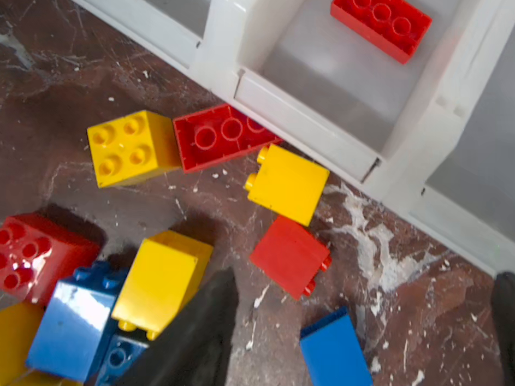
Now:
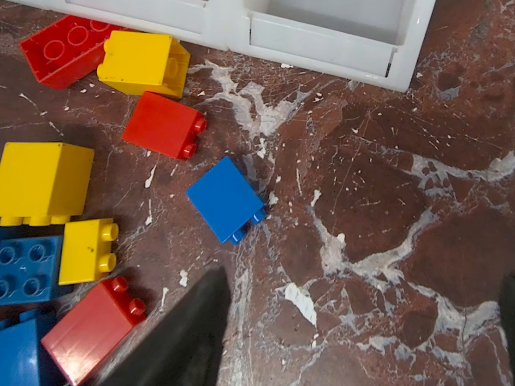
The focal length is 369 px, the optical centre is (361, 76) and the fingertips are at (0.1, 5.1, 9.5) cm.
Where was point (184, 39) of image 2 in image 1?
[340, 177]
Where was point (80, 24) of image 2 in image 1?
[236, 117]
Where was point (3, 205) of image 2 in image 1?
[128, 310]
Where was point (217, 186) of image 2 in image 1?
[331, 347]
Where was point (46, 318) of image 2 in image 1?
out of view
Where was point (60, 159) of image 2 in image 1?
[192, 274]
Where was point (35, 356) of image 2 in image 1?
out of view
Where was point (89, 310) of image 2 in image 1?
out of view
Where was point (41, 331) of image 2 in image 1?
out of view
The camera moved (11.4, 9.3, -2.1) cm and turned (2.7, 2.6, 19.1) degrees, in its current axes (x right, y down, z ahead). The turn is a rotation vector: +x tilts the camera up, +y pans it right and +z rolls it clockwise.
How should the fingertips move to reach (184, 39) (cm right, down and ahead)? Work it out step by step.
In image 1: (340, 177)
Lens distortion: small
Without the rotation = (340, 177) rotated by (-2.7, -2.6, -19.1) degrees = (361, 200)
Disparity in x = 361 - 184 = 177 px
Pixels from centre = 361 - 361 = 0 px
Depth = (focal length * move right - pixels from centre * move ahead) / disparity = (369 * 11.4 - 0 * (-2.1)) / 177 = (4206.6 - 0) / 177 = 4206.6 / 177 = 23.8 cm
Right of the camera: about -11.4 cm
Down from the camera: about -2.2 cm
From the fingertips = (right, down, depth) - fingertips = (-11.4, -2.2, 23.8) - (0.1, 5.1, 9.5) = (-11.5, -7.3, 14.3) cm
If I closed now, would that point be between the fingertips? no
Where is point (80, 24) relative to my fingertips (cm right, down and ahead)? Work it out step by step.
In image 1: (236, 117)
Lens distortion: small
Without the rotation = (236, 117) rotated by (-2.7, -2.6, -19.1) degrees = (240, 178)
Disparity in x = 240 - 80 = 160 px
Pixels from centre = 240 - 361 = -121 px
Depth = (focal length * move right - pixels from centre * move ahead) / disparity = (369 * 11.4 - (-121) * (-2.1)) / 160 = (4206.6 - 254.1) / 160 = 3952.5 / 160 = 24.7 cm
Right of the camera: about -18.9 cm
Down from the camera: about -3.2 cm
From the fingertips = (right, down, depth) - fingertips = (-18.9, -3.2, 24.7) - (0.1, 5.1, 9.5) = (-19.0, -8.3, 15.2) cm
If I closed now, would that point be between the fingertips? no
